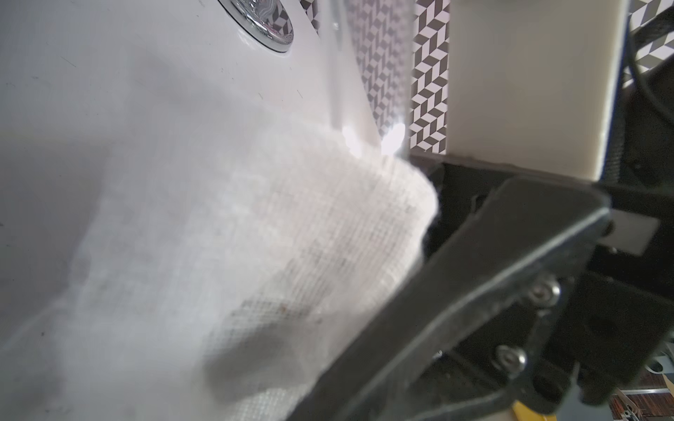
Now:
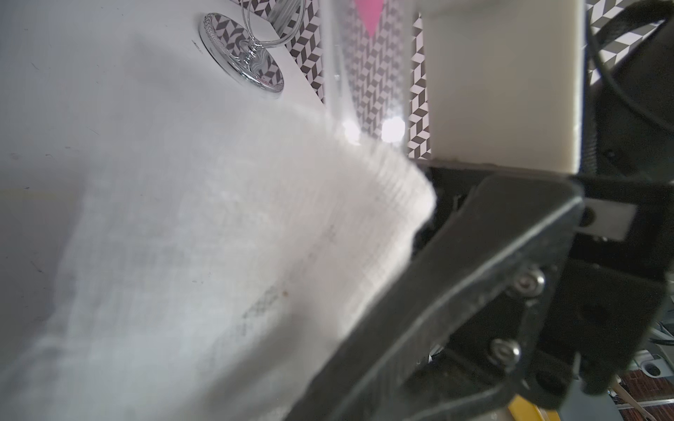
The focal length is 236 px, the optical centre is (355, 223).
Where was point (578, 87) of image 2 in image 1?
moved
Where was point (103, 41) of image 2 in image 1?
out of view
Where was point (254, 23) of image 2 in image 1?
out of view
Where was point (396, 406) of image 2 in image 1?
on the gripper
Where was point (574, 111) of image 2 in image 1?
moved
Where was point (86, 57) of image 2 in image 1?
out of view
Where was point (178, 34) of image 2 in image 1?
out of view
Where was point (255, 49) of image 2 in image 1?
out of view
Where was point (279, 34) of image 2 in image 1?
out of view
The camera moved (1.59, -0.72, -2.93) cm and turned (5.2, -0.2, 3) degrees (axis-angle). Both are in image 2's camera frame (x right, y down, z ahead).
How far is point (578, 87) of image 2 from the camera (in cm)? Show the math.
Match in image 1: it moved, so can't triangulate
Estimated depth: about 6.2 cm
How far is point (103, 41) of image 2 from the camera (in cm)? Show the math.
Match in image 1: out of view, so can't triangulate
Estimated depth: about 25.3 cm
